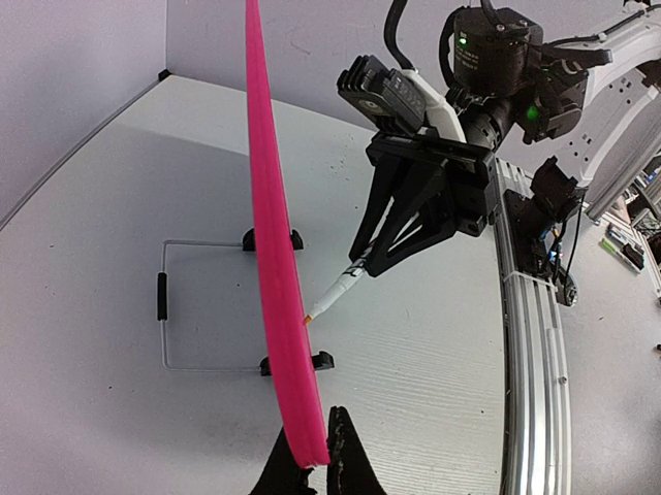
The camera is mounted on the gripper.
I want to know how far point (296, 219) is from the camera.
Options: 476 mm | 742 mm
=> 476 mm
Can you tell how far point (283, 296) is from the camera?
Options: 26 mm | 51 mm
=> 51 mm
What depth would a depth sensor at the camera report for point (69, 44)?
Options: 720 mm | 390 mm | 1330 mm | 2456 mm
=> 390 mm
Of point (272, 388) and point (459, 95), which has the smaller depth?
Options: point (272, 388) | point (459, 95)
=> point (459, 95)
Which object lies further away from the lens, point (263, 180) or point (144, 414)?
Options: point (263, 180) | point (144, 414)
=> point (144, 414)
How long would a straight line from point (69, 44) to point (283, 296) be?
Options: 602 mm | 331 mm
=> 602 mm
